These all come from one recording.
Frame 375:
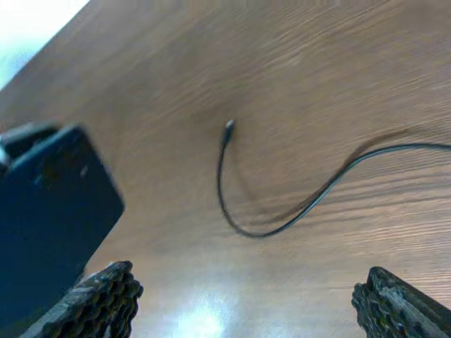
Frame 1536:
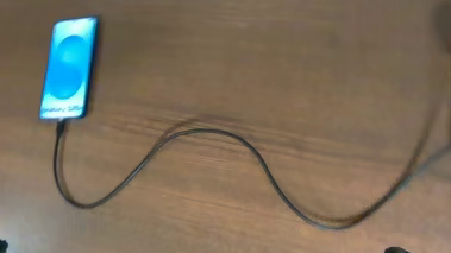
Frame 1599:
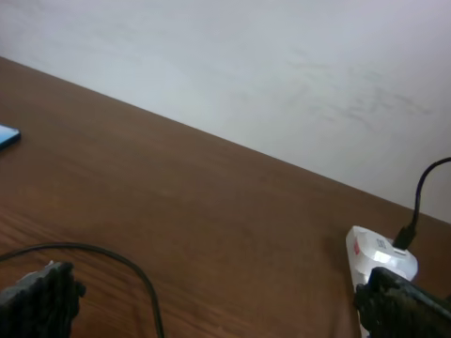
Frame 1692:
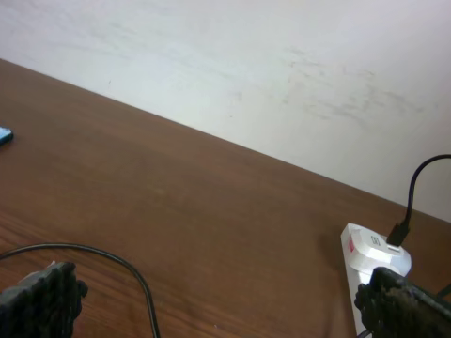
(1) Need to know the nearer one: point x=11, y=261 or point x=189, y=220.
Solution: Point x=11, y=261.
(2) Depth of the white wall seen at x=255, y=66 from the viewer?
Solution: 565 mm.
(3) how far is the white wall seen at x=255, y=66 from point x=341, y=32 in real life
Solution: 155 mm.
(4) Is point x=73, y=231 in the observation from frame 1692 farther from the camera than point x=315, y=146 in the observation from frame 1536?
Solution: No.
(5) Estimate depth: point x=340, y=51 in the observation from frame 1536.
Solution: 487 mm.
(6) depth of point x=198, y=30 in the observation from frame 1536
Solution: 535 mm.
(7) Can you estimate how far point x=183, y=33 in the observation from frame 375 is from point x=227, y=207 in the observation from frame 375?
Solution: 235 mm.
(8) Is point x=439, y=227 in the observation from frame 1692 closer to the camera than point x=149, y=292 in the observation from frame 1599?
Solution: No.
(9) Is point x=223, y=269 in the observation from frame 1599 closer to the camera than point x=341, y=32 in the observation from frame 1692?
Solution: Yes.
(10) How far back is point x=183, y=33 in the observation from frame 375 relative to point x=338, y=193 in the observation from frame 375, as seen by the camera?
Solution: 107 mm.
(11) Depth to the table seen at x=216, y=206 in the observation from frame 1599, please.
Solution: 427 mm.
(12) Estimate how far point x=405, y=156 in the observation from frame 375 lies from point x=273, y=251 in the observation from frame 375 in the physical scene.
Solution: 172 mm.
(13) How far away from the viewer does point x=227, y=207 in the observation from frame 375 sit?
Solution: 380 mm.
